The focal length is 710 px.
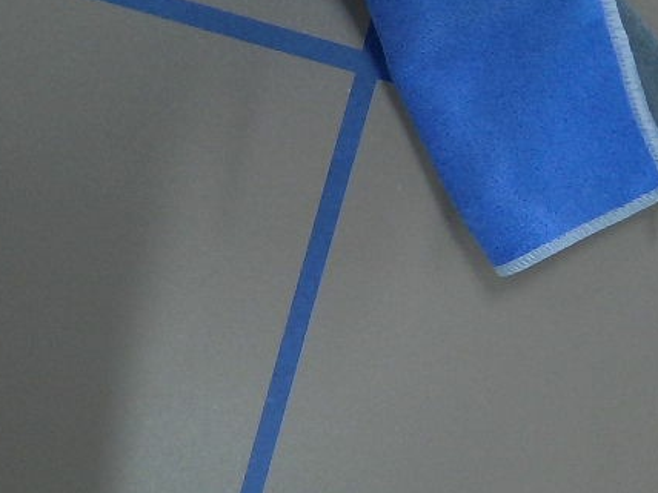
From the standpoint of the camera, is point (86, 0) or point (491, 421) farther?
point (491, 421)

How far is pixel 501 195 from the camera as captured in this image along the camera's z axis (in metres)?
0.324

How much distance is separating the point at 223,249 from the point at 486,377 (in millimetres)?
137

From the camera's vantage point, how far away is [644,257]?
1.131ft

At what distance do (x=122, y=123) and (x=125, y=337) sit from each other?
0.313ft

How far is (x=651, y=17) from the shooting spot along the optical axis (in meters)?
0.338

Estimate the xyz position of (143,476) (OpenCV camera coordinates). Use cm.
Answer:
(-8.6, 10.7, 31.9)

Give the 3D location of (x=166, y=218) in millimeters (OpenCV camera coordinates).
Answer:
(-73, -12, 315)

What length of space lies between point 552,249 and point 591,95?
6.8cm

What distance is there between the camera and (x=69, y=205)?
310 mm

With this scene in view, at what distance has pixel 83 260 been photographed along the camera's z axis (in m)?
0.311

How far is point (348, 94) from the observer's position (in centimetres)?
32.3

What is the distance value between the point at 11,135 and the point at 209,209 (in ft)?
0.303

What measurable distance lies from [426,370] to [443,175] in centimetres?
9.0

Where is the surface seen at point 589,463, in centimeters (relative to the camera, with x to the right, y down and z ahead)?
(12.4, 10.4, 34.6)

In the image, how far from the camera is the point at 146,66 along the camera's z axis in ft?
1.020

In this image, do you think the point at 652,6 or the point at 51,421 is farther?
the point at 652,6

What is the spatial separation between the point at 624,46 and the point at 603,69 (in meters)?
0.013

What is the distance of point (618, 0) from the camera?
0.325 meters

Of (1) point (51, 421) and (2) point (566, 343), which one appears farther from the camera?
(2) point (566, 343)

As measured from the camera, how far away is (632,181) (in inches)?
12.90
